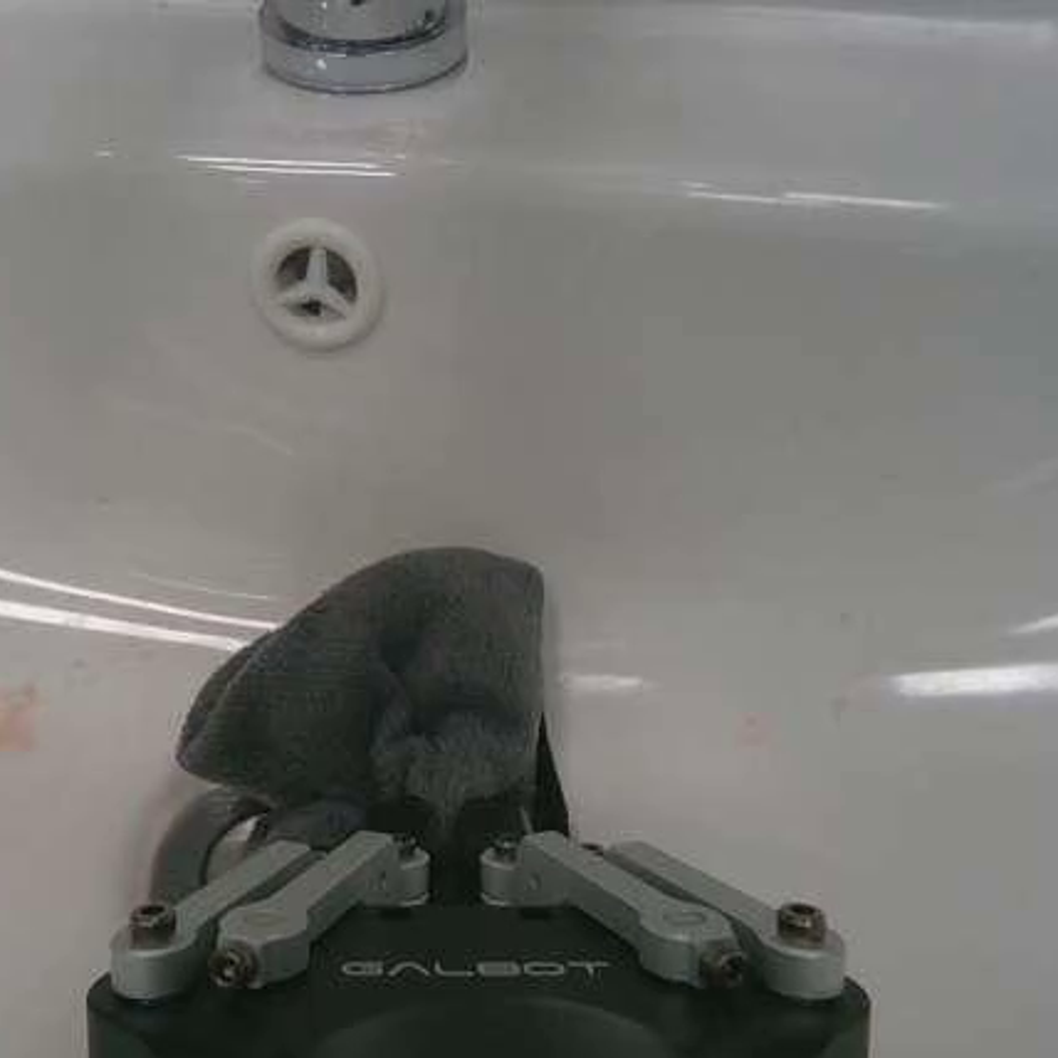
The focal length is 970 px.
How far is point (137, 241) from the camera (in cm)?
21.1
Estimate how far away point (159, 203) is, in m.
0.206
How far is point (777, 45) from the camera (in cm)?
23.2
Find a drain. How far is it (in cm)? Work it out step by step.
Pixel: (315, 283)
Edge pixels: (318, 221), (318, 349)
Apparent size = 349 - 221 = 128 px
Real size ≈ 2.7 cm
Distance = focal length · real size / apparent size = 970 · 2.7 / 128 = 20.5 cm
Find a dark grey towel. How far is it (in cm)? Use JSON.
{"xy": [396, 693], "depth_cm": 20.7}
